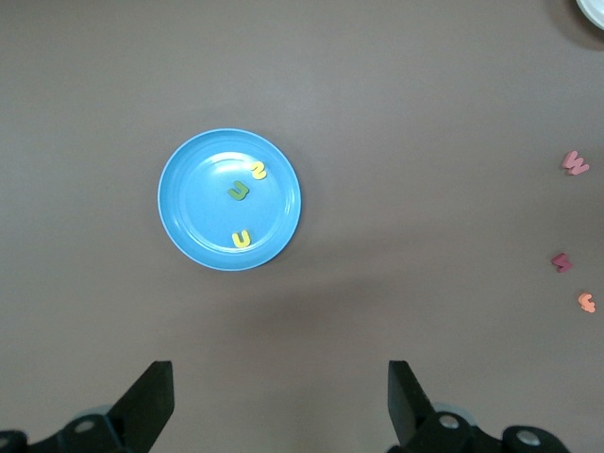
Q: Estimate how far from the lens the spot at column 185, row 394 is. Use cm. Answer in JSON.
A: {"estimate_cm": 57.4}
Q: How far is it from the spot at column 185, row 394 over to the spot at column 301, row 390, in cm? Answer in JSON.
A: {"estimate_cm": 18.4}
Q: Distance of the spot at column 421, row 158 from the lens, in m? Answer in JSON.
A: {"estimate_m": 0.526}
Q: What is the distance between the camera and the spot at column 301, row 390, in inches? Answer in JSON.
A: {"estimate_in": 22.8}
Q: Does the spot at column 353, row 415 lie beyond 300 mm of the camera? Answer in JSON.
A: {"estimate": true}
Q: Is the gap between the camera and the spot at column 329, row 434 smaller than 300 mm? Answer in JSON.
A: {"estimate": false}
